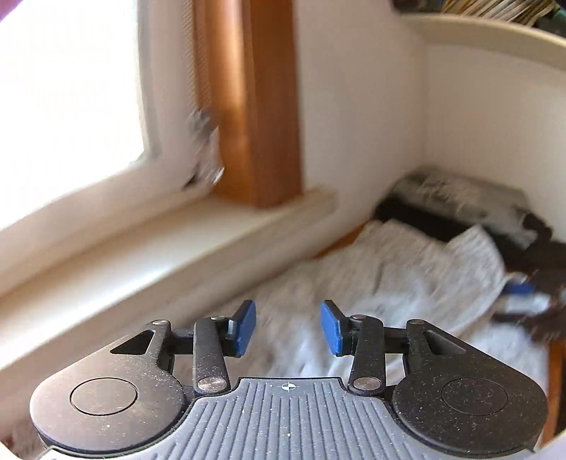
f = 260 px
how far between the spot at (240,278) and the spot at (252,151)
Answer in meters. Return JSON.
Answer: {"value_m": 0.163}
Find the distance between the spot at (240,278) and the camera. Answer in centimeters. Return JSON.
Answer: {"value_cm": 34.6}
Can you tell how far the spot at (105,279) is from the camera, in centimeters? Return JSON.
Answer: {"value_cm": 21.7}
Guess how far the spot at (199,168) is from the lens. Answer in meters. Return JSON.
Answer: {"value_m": 0.347}
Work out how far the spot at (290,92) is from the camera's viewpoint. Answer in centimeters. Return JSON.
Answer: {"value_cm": 30.5}
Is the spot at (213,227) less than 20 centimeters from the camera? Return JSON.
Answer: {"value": false}
